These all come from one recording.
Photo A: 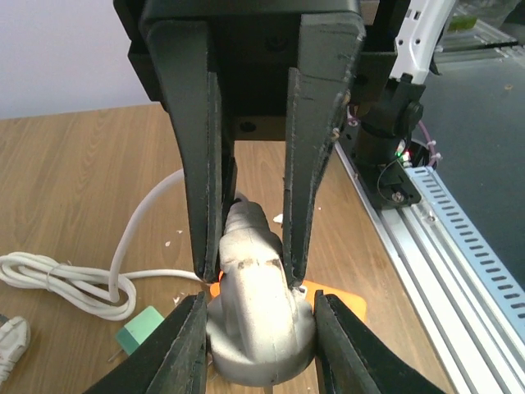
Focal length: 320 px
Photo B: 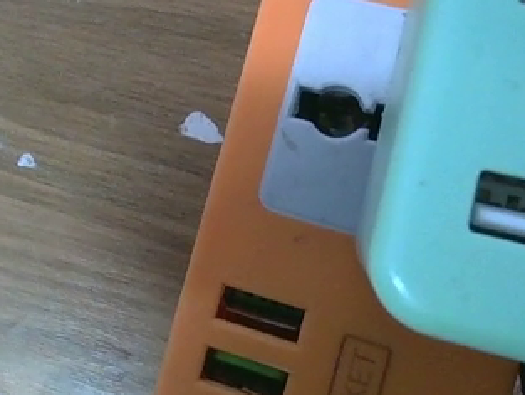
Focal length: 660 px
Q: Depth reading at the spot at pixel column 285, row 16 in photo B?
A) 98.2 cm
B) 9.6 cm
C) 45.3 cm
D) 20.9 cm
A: B
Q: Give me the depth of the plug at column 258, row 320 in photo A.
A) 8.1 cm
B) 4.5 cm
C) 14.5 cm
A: A
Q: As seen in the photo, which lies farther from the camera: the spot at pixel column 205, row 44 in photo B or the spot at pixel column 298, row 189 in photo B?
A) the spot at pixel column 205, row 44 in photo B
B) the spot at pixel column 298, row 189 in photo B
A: A
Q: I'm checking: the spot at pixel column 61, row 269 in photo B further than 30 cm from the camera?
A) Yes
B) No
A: B
